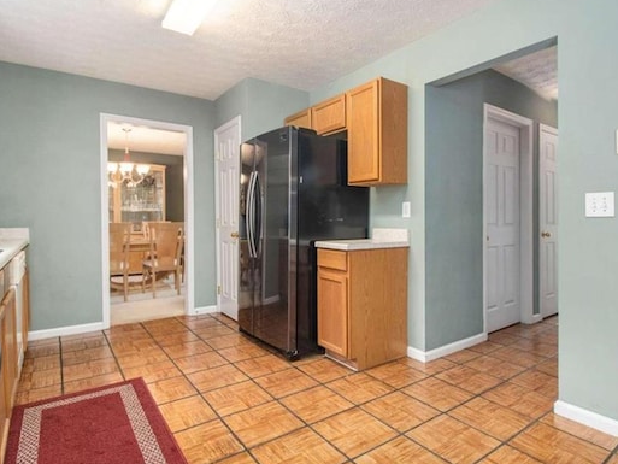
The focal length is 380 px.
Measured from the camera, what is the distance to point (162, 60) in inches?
129

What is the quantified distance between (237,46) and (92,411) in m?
2.63

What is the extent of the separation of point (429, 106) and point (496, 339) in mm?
2054

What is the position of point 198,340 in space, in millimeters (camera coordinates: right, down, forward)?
(-956, 945, 3358)

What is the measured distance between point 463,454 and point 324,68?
3028mm

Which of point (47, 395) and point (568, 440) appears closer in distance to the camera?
point (568, 440)

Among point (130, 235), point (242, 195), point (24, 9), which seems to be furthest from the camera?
point (130, 235)

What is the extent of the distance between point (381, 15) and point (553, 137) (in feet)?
8.62

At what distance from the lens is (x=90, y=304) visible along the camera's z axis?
12.1ft

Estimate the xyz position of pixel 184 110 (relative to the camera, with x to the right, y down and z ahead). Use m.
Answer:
(-1.32, -1.30, 4.18)

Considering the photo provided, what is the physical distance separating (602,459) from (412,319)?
141cm

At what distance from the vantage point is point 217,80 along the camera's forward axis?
3708 millimetres

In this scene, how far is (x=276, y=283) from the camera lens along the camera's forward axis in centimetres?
293

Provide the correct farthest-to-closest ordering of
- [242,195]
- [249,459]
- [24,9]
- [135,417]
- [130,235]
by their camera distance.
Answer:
[130,235], [242,195], [24,9], [135,417], [249,459]

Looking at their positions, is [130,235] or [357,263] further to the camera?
[130,235]

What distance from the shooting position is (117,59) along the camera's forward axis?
129 inches

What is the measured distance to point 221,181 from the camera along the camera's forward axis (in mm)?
4221

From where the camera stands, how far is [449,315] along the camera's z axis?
9.60ft

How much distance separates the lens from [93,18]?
261 cm

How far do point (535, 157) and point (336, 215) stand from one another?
227cm

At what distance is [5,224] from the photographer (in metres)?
3.34

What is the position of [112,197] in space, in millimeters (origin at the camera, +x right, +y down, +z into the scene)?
(-3762, -666, 7568)
